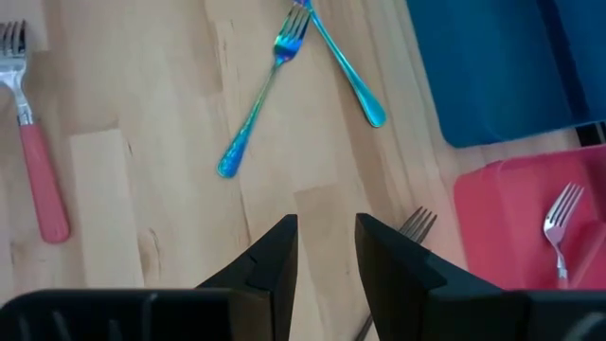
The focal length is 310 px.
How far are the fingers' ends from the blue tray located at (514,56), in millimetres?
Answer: about 369 millimetres
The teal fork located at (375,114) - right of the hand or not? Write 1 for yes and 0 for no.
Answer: 1
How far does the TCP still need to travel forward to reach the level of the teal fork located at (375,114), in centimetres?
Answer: about 21.0 centimetres
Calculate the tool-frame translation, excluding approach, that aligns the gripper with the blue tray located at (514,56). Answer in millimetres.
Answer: right by 234 millimetres / up by 58 millimetres
